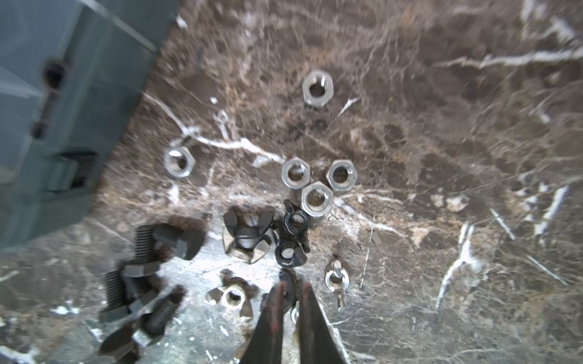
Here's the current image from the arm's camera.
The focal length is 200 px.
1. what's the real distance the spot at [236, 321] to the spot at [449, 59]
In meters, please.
approximately 0.255 meters
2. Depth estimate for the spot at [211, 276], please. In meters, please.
approximately 0.173 meters
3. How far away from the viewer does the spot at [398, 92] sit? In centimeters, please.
approximately 15.1 centimeters
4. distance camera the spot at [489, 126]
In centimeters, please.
approximately 15.1 centimeters
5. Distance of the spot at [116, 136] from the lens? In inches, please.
approximately 6.1 inches
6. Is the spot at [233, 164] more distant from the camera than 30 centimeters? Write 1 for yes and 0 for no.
0
